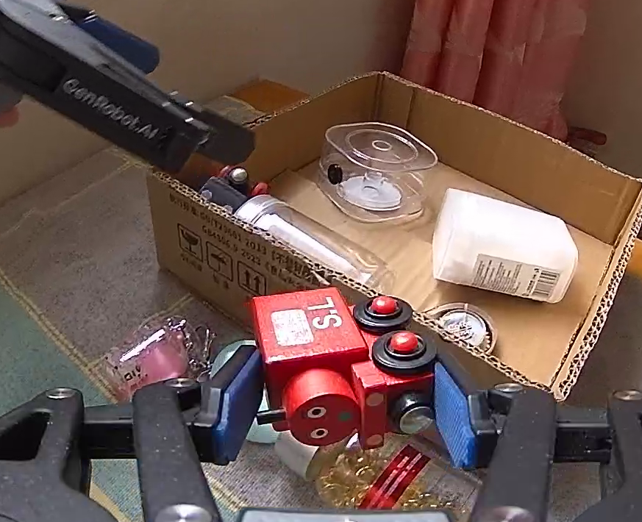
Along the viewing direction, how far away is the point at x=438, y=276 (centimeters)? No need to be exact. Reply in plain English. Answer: 33 cm or so.
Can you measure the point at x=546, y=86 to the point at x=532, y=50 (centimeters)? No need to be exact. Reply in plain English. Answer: roughly 12 cm
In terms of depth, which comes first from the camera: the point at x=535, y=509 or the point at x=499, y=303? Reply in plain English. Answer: The point at x=535, y=509 is nearer.
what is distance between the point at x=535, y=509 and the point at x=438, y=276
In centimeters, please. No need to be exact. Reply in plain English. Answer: My estimate is 27 cm.
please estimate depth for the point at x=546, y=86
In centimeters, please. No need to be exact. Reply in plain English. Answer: 96 cm or so.
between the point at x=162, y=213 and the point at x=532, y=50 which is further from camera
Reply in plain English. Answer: The point at x=532, y=50 is farther.
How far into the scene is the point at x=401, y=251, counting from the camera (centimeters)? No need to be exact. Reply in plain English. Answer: About 36 cm from the camera.
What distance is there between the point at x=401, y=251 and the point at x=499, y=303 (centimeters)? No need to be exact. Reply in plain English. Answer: My estimate is 7 cm.
